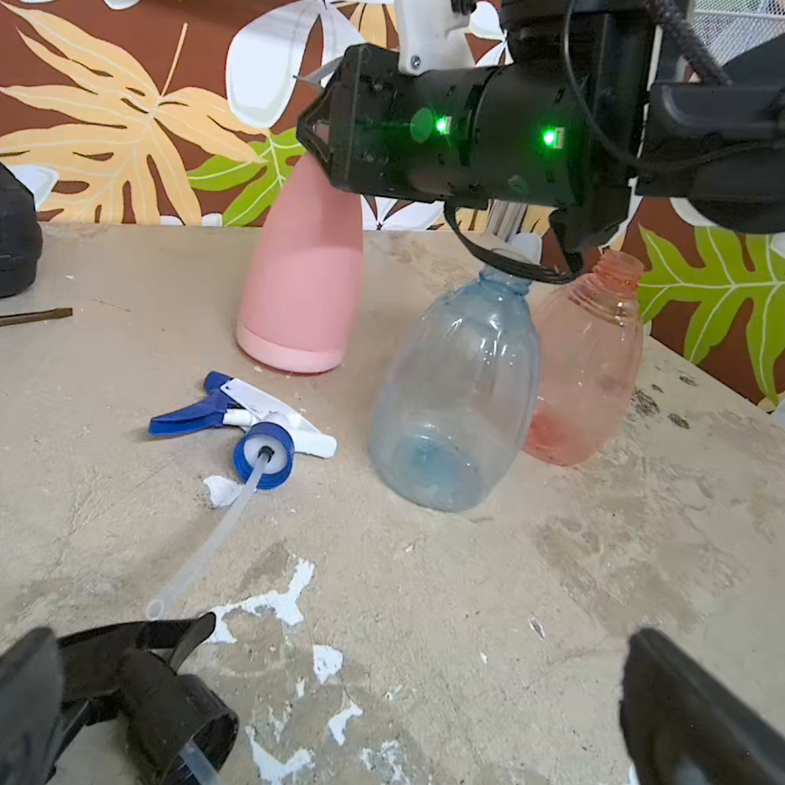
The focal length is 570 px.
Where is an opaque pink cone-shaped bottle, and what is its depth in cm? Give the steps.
Location: (300, 282)
Opposite edges: (255, 251), (363, 284)
Size in the image = sqrt((363 - 255)^2 + (284 - 251)^2) = 113 px
Physical size ≈ 7.6 cm
Depth = focal length * physical size / size in the image = 570 * 7.6 / 113 = 38.3 cm
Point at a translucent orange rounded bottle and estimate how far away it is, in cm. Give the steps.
Location: (585, 360)
Opposite edges: (579, 463), (593, 264)
Size in the image = sqrt((593 - 579)^2 + (463 - 264)^2) = 199 px
Physical size ≈ 12.9 cm
Depth = focal length * physical size / size in the image = 570 * 12.9 / 199 = 36.9 cm
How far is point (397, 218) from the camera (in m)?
0.77
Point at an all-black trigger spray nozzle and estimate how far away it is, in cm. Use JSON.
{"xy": [152, 709], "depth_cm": 18.2}
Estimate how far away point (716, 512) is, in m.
0.40
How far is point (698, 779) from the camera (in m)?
0.07
